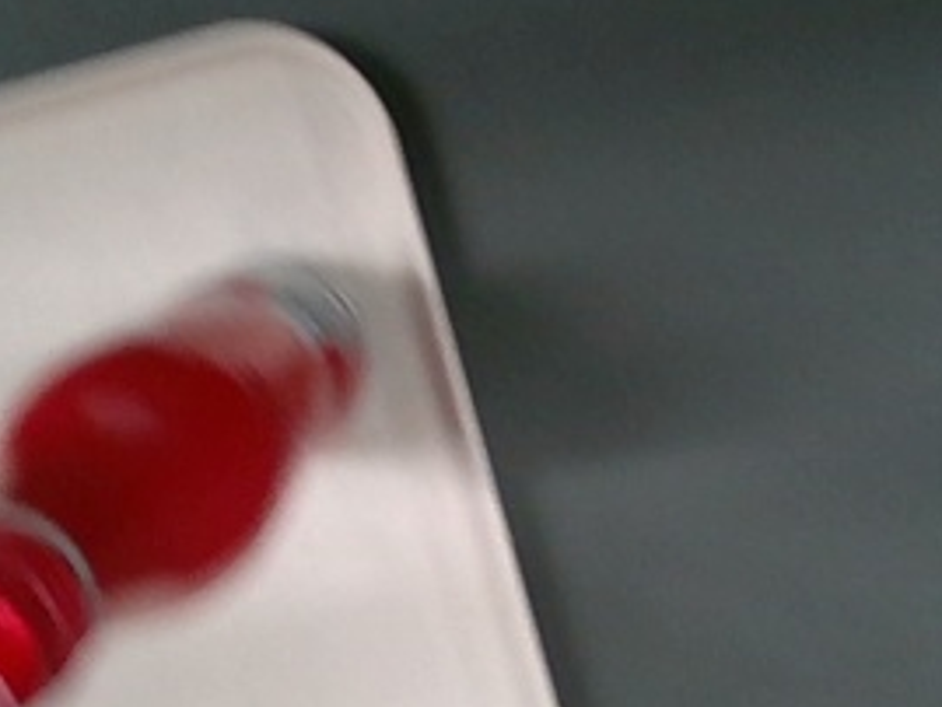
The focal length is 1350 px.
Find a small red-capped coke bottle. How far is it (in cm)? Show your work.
Pixel: (145, 463)
Endpoints: (25, 398), (167, 597)
Size in the image = sqrt((167 - 25)^2 + (597 - 398)^2) = 244 px
True size ≈ 4.2 cm
Distance from the camera = focal length * true size / size in the image = 1350 * 4.2 / 244 = 23.2 cm
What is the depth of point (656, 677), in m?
0.360
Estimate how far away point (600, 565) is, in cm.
35.4
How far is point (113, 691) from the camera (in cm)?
36.2
